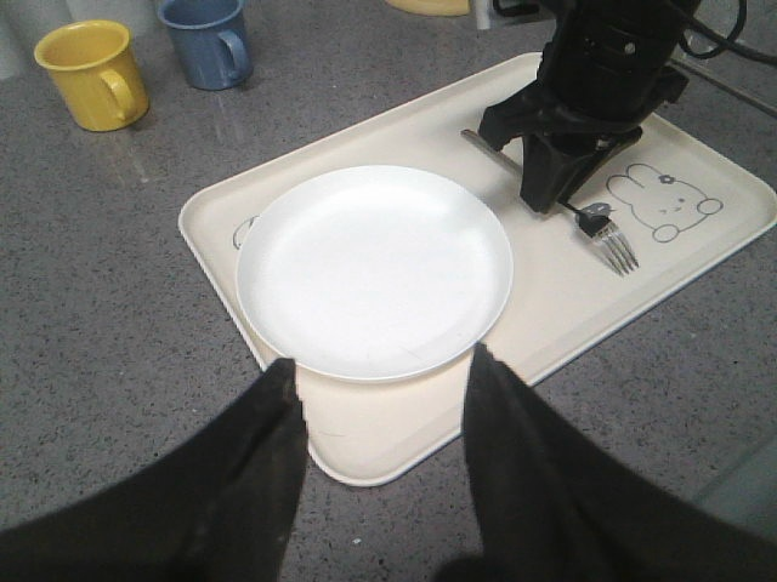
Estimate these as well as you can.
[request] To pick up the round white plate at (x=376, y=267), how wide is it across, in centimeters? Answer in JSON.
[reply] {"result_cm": 18.1}
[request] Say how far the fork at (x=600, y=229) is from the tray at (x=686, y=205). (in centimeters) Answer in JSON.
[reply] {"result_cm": 8.3}
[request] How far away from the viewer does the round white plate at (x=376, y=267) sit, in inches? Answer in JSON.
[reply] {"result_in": 16.2}
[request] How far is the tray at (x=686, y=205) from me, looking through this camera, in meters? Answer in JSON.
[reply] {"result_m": 0.441}
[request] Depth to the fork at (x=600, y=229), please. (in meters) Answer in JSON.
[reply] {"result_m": 0.409}
